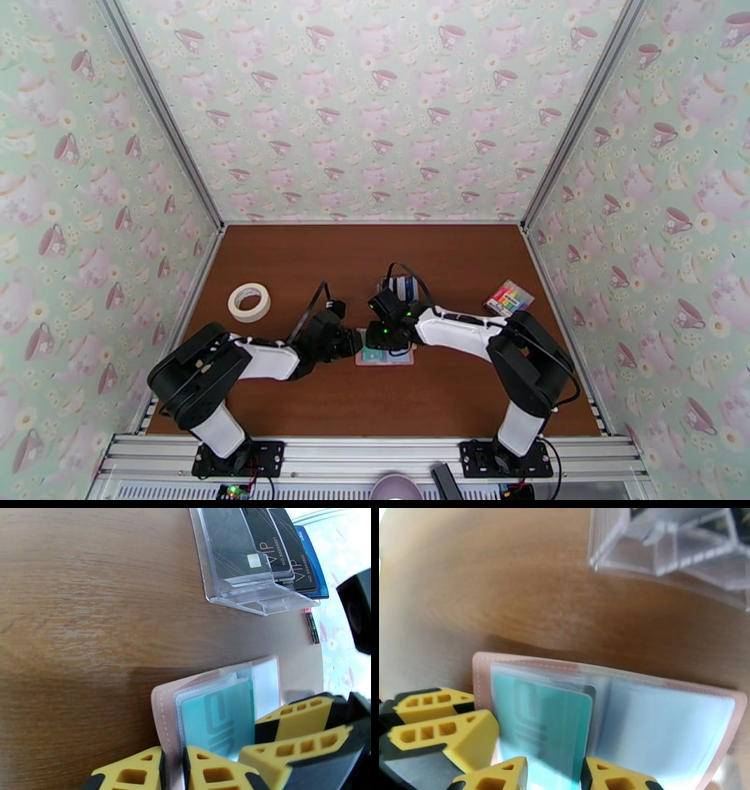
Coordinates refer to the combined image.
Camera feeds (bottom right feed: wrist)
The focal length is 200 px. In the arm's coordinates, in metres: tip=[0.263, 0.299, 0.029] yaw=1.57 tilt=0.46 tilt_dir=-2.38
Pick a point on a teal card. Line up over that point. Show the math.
Teal card: pixel (541, 717)
Spot straight below the gripper: (565, 759)
Offset right in the image ≈ -0.012 m
Offset up in the image ≈ 0.022 m
Image right, in the arm's axes = (cos(yaw), sin(yaw)) = (cos(1.57), sin(1.57)) = (0.001, 1.000)
Image up, in the arm's axes = (-sin(yaw), cos(yaw)) = (-1.000, 0.001)
Move = offset right · image right + offset up · image up = -0.012 · (0.001, 1.000) + 0.022 · (-1.000, 0.001) = (-0.022, -0.012) m
Goal = tip + move = (0.263, 0.299) + (-0.022, -0.012) = (0.241, 0.287) m
Length of the move = √((-0.022)² + (-0.012)²) = 0.025 m
Already lined up (within 0.02 m)? 0.025 ≥ 0.02, so no
